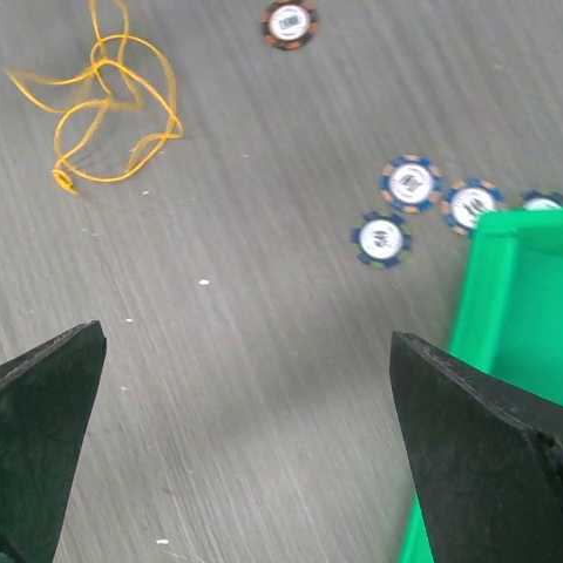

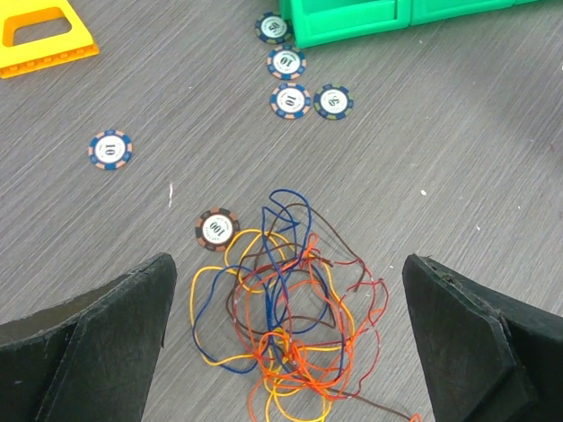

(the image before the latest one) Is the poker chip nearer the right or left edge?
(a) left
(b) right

(b) right

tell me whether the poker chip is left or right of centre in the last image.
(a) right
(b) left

(b) left

